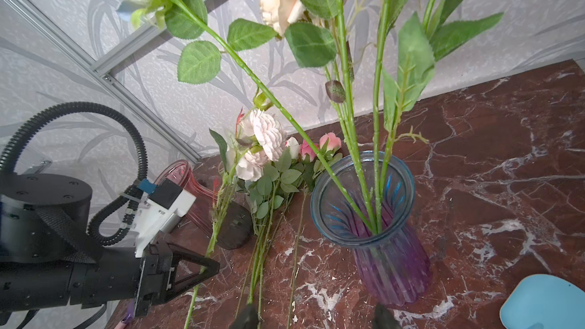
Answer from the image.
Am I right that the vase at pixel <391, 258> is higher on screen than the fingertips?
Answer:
yes
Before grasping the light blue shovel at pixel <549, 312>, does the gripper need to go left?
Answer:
no
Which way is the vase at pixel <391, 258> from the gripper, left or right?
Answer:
right
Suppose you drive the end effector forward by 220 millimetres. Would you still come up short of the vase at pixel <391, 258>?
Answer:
no
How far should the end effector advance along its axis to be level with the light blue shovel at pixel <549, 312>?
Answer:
108 millimetres
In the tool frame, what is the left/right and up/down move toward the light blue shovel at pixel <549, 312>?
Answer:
right 282 millimetres and down 155 millimetres
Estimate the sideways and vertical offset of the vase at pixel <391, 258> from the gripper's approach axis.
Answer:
right 90 millimetres and down 88 millimetres
